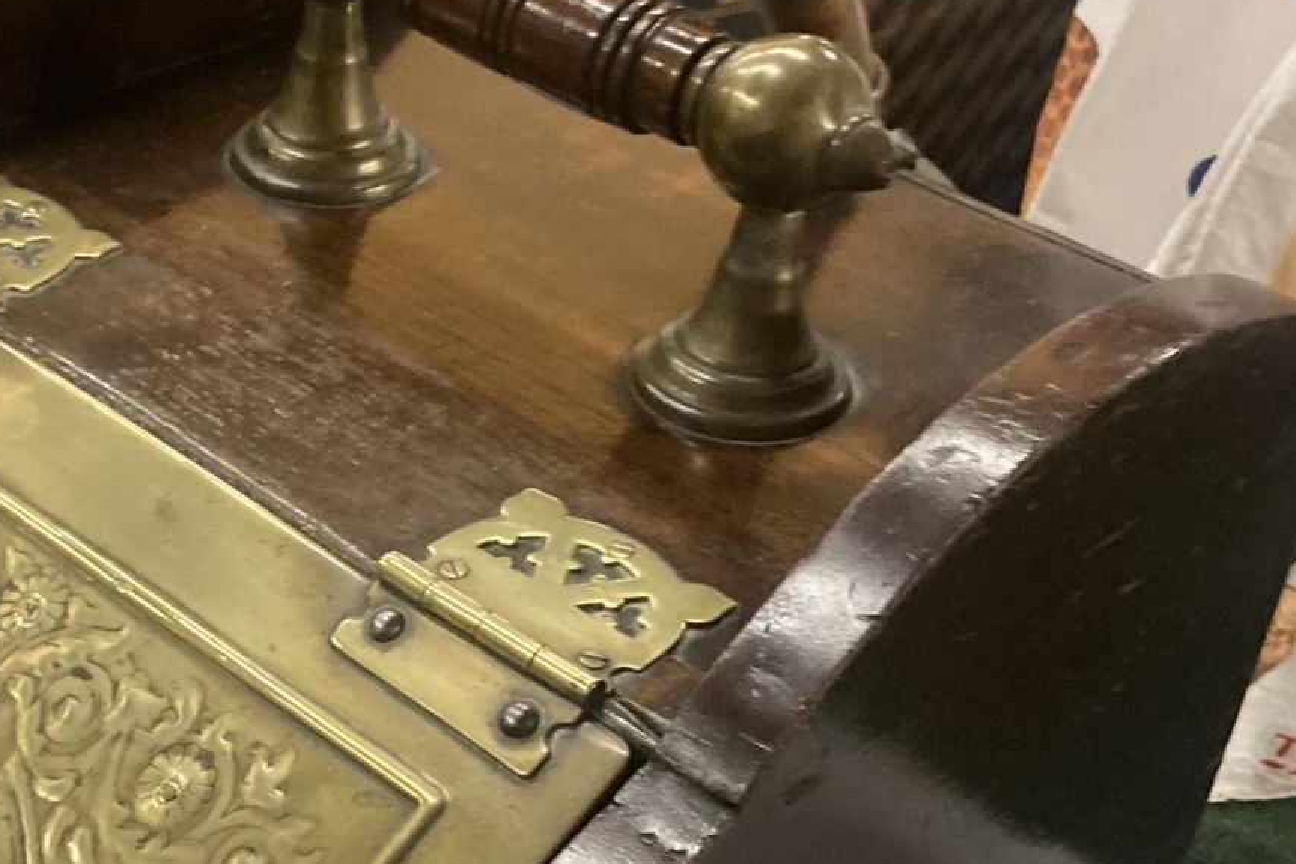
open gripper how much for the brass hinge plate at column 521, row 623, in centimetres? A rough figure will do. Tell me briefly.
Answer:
Roughly 5 cm.
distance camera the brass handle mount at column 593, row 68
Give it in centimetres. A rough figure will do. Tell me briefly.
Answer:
Roughly 64 cm.
